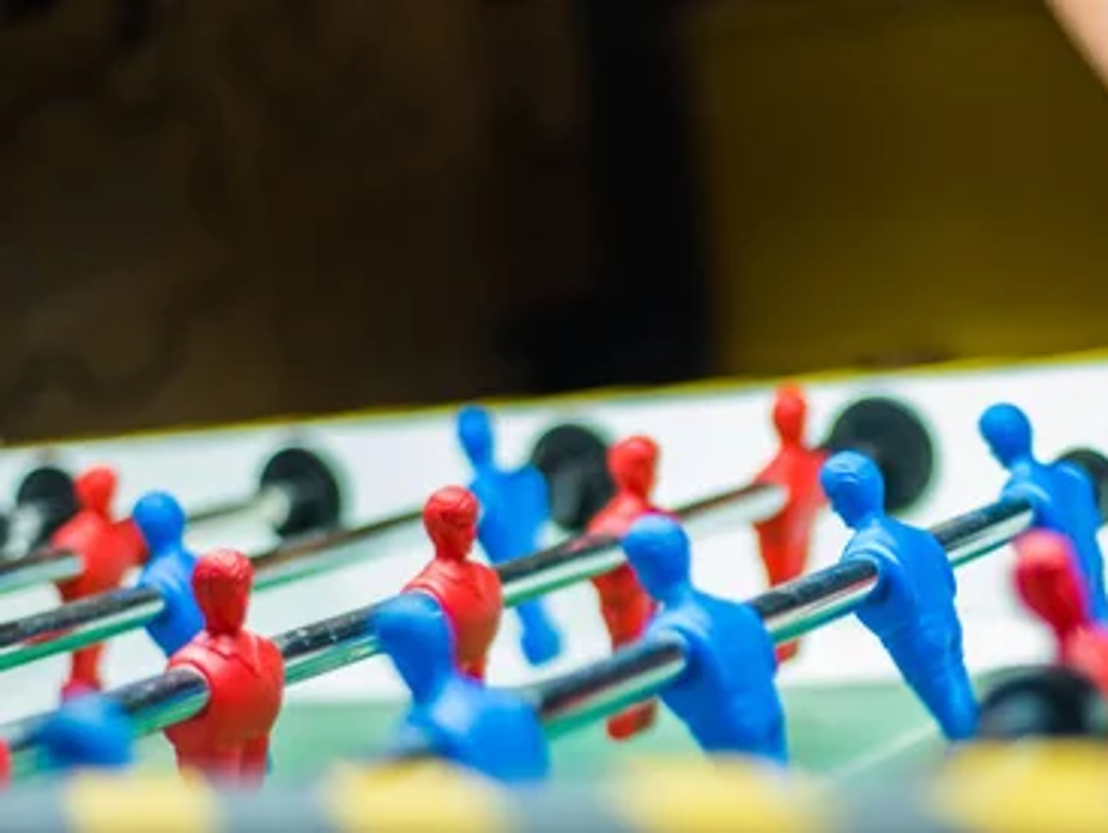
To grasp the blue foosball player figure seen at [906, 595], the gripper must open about 31 mm.
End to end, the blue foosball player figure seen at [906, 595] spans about 94 mm.
